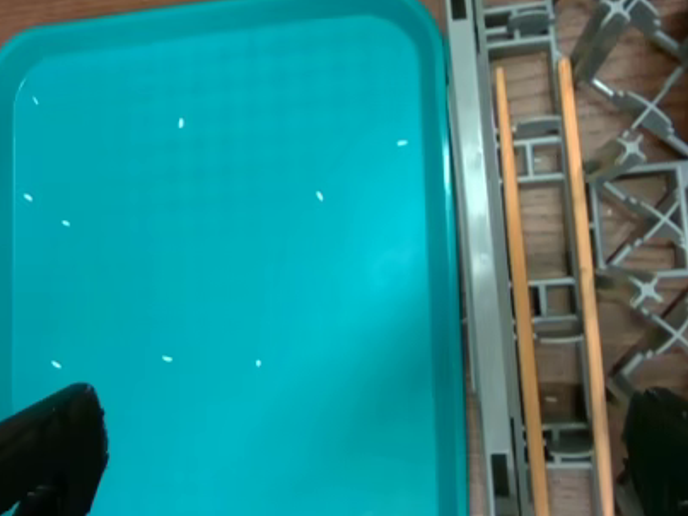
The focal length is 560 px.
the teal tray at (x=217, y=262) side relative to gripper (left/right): left
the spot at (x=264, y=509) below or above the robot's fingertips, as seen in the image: below
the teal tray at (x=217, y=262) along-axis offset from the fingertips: 21 cm
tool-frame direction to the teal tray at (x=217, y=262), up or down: down
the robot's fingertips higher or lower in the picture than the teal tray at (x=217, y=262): lower
